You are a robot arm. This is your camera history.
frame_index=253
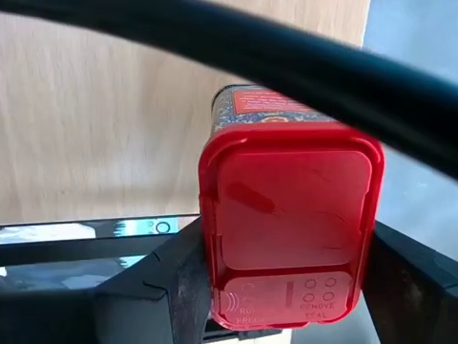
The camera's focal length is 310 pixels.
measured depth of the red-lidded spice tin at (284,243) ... 0.079 meters
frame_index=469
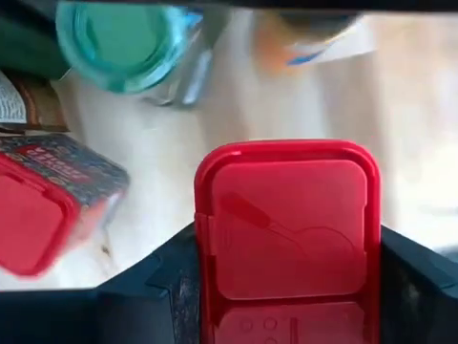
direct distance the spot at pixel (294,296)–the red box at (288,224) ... 0.018 meters
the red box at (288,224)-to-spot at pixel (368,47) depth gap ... 0.141 meters
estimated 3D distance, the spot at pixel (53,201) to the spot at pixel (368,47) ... 0.222 meters
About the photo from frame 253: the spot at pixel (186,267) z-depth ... 0.072 meters
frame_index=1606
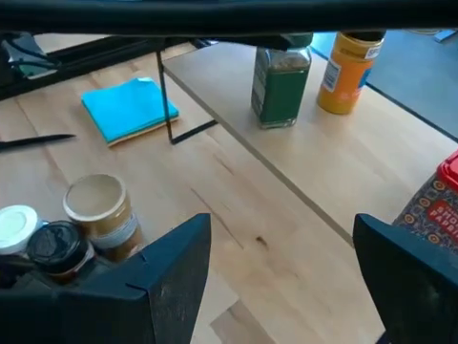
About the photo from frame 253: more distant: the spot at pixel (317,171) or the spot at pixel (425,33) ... the spot at pixel (425,33)
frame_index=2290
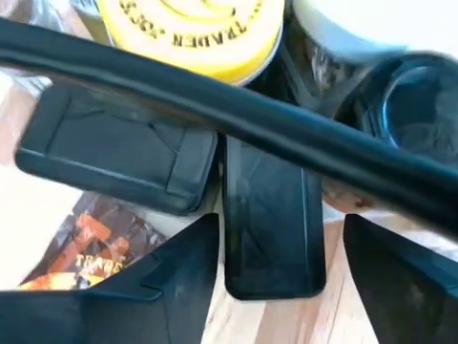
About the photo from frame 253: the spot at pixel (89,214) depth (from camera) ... 0.179 meters
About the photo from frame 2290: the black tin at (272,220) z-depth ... 0.092 meters
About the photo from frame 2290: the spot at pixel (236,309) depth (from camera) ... 0.163 meters
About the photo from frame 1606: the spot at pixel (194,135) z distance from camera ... 0.534 meters
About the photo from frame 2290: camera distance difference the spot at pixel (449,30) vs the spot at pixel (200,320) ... 0.122 meters
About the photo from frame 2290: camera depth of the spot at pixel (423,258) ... 0.067 meters
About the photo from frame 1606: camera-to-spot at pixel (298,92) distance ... 0.303 meters
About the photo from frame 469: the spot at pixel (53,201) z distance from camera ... 0.156 meters
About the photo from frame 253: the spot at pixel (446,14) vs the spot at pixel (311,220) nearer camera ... the spot at pixel (311,220)
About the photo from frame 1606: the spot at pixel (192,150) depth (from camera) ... 0.511 meters
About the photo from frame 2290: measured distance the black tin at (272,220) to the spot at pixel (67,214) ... 0.128 meters
